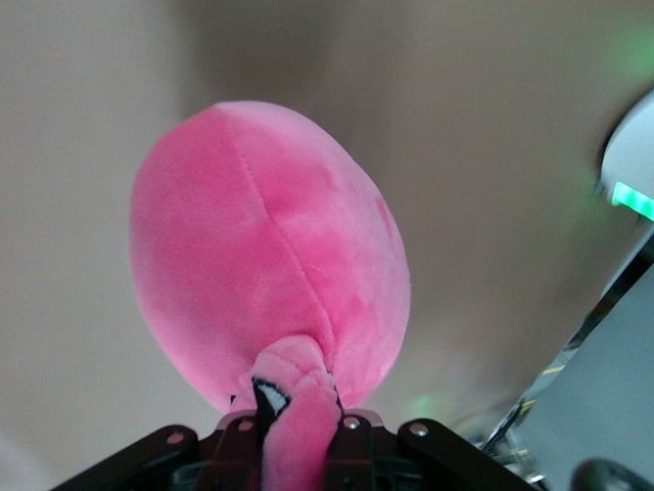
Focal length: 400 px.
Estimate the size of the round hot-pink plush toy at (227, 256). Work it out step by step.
Physical size ≈ 11.3 cm
Opposite edges: (132, 260), (402, 249)
Size in the image = √((402 − 132)² + (260 − 249)²) = 270 px
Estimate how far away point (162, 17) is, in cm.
30.4
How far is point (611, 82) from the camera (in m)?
0.47
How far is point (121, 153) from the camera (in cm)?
36.0
